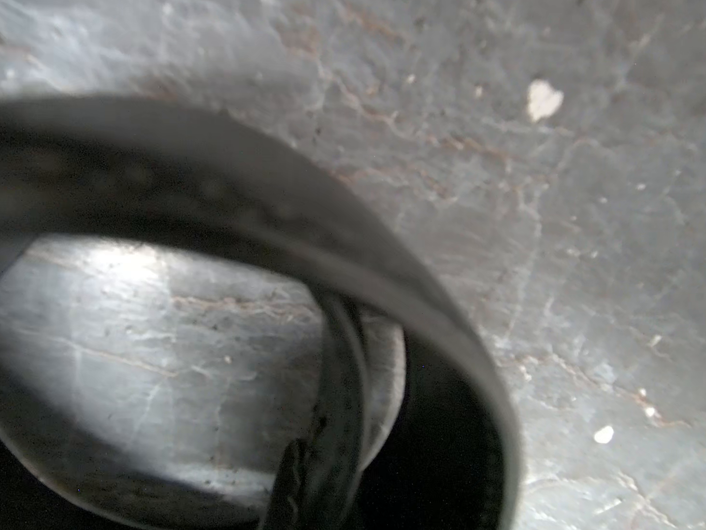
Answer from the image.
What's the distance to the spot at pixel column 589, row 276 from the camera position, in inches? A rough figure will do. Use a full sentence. In camera coordinates, the spot at pixel column 589, row 276 has a depth of 4 in.
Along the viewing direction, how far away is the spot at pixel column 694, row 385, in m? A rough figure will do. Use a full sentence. The camera sees the spot at pixel column 694, row 385 at a depth of 0.12 m.
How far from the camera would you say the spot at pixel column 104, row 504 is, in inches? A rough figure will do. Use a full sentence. The spot at pixel column 104, row 504 sits 3 in from the camera.
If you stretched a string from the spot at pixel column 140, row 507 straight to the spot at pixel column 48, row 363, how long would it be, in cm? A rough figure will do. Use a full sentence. As the crow flies, the spot at pixel column 140, row 507 to the spot at pixel column 48, row 363 is 5 cm.
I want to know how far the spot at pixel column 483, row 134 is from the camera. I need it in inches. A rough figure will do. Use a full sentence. The spot at pixel column 483, row 134 sits 3 in from the camera.
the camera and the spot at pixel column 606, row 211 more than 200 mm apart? no
